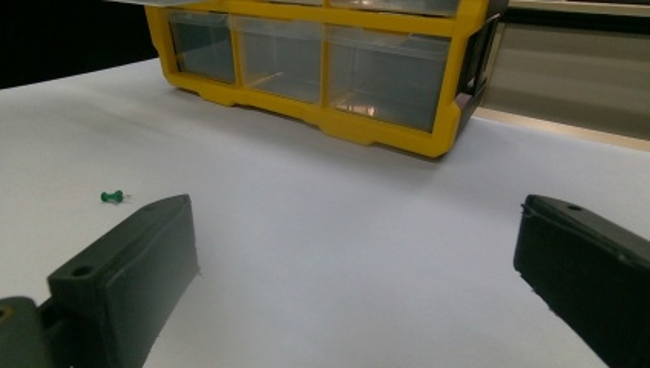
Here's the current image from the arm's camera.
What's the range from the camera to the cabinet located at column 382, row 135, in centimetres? 31.3
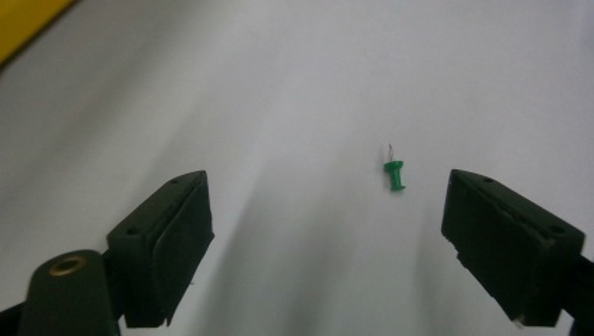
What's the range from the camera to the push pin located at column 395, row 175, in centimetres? 14.4
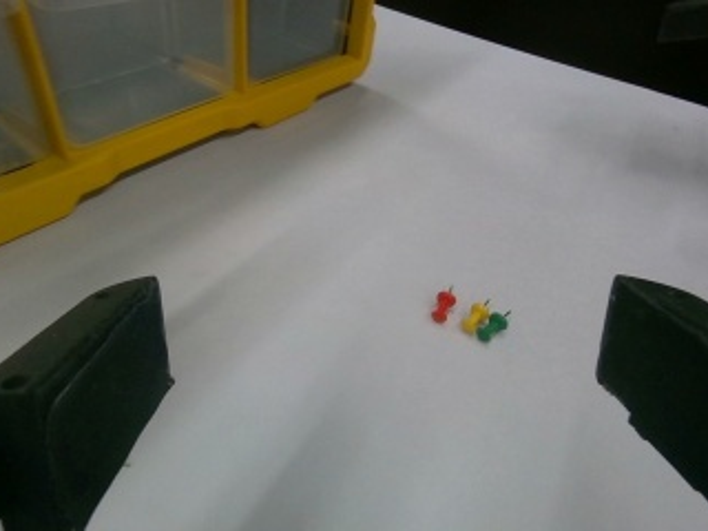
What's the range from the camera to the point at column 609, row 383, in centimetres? 9.2
